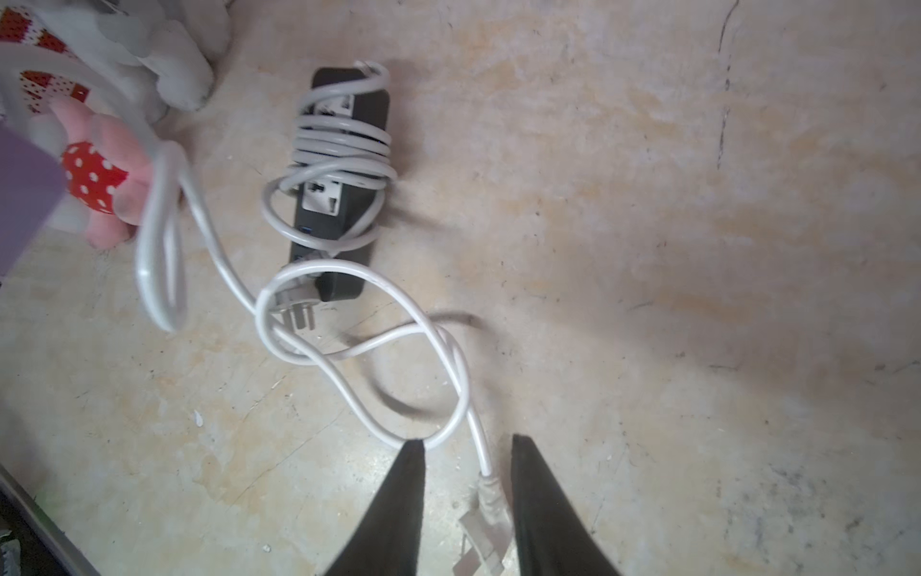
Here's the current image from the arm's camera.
Q: If the arm on the image's left takes whichever of the two is further left, which does it take, the pink plush at (109, 178) or the black power strip at (339, 174)? Return JSON.
A: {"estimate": "the pink plush"}
Q: If the aim is to nudge the black power strip at (339, 174) so it ends up further from the pink plush at (109, 178), should the gripper contact the black power strip at (339, 174) on its right or left side from the camera's perspective? Return JSON.
A: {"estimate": "left"}
